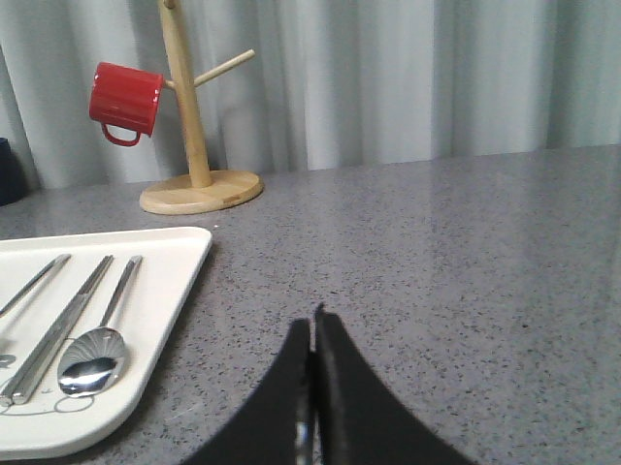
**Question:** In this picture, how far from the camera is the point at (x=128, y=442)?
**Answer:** The depth is 232 mm.

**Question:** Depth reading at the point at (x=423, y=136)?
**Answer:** About 662 mm.

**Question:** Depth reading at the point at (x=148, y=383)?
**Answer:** Depth: 271 mm.

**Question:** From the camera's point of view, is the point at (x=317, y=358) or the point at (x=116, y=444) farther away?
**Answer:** the point at (x=116, y=444)

